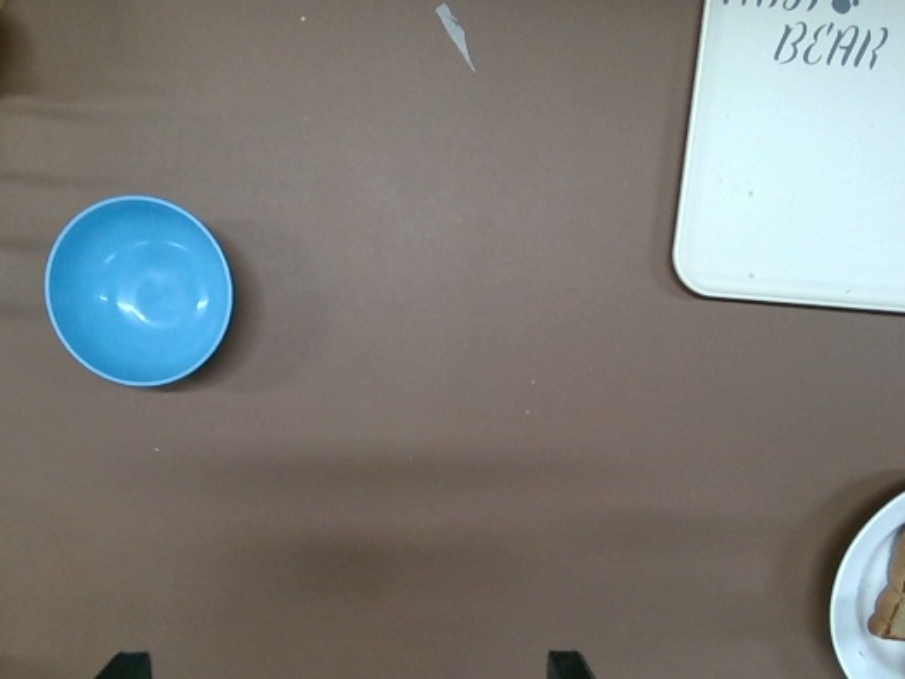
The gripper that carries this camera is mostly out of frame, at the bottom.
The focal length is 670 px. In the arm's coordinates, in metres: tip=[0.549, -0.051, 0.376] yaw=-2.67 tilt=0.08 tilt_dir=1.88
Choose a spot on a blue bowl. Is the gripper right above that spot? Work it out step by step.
Blue bowl: at (137, 289)
Going straight down, the gripper lands at: (387, 410)
Error right in the image ≈ -0.194 m
Error up in the image ≈ 0.100 m
Image right, in the arm's axes = (cos(yaw), sin(yaw)) = (cos(-2.67), sin(-2.67)) = (-0.891, -0.454)
Image up, in the arm's axes = (-sin(yaw), cos(yaw)) = (0.454, -0.891)
Move = error right × image right + error up × image up = -0.194 × (-0.891, -0.454) + 0.100 × (0.454, -0.891) = (0.218, -0.001) m
Goal = tip + move = (0.549, -0.051) + (0.218, -0.001) = (0.767, -0.052) m
Distance to move = √(0.218² + (-0.001)²) = 0.218 m
Lined up (within 0.02 m)? 0.218 ≥ 0.02, so no
